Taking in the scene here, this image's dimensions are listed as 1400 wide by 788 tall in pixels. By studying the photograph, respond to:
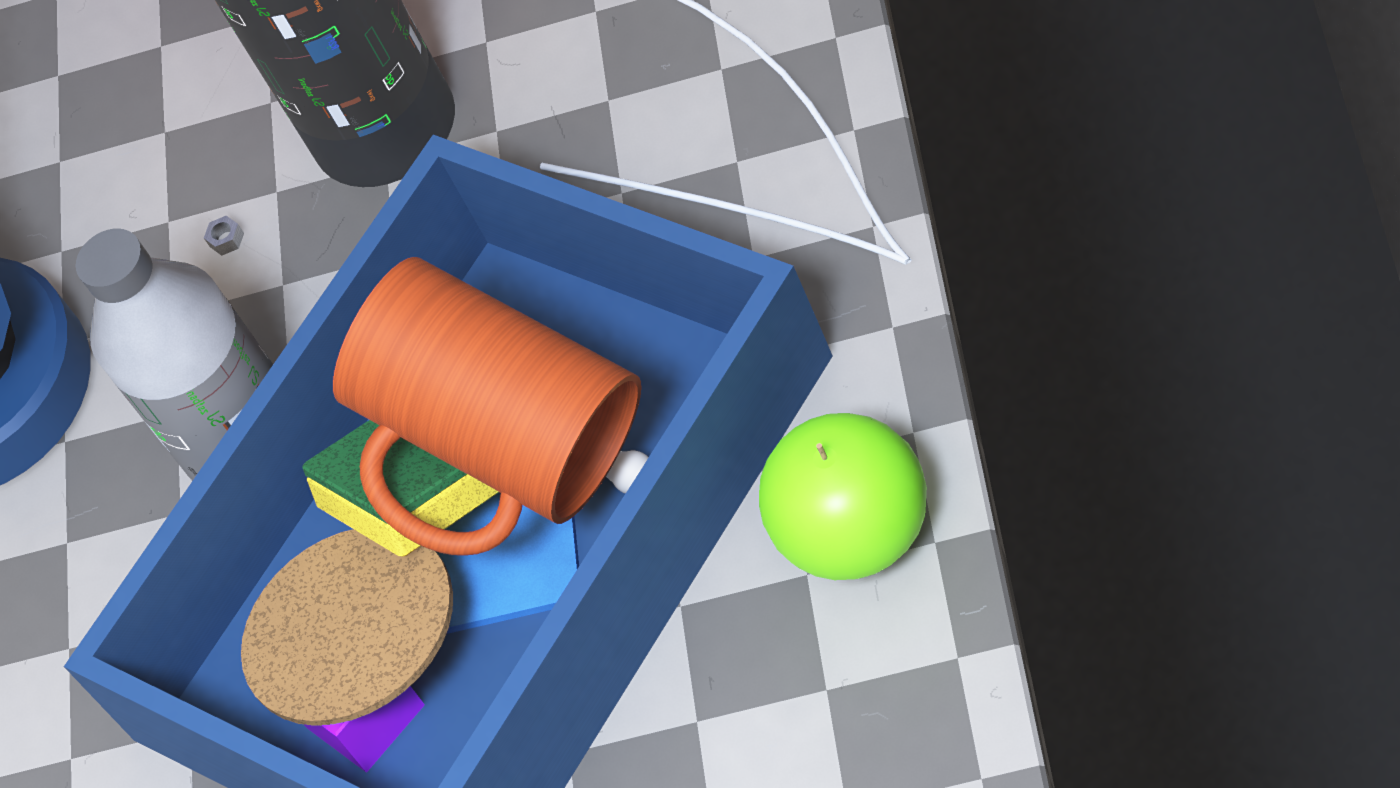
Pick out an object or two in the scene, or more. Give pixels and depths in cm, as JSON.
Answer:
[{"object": "mug", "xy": [480, 401], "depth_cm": 135.2}, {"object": "bottle", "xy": [169, 344], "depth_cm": 140.3}]

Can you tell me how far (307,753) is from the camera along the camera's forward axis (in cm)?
142.2

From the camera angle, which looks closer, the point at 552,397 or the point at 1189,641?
the point at 552,397

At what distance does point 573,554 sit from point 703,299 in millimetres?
131

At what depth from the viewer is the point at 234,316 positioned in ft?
4.714

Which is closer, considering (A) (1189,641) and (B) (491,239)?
(B) (491,239)

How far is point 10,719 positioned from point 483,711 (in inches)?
9.14

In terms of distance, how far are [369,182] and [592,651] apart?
328 millimetres

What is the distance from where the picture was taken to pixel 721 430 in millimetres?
1395

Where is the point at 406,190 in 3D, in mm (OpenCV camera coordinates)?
(-135, -94, 1481)

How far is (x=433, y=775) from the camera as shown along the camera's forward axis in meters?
1.399

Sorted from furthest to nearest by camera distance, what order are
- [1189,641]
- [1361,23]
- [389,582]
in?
[1189,641] → [1361,23] → [389,582]

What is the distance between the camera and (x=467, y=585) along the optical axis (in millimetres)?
1440

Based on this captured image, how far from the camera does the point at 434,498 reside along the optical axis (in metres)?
1.402

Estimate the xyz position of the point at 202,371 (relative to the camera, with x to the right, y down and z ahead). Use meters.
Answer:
(-0.219, -0.010, 1.418)

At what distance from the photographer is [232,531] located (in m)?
1.448

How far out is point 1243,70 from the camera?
2.324m

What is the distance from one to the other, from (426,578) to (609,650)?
0.290 ft
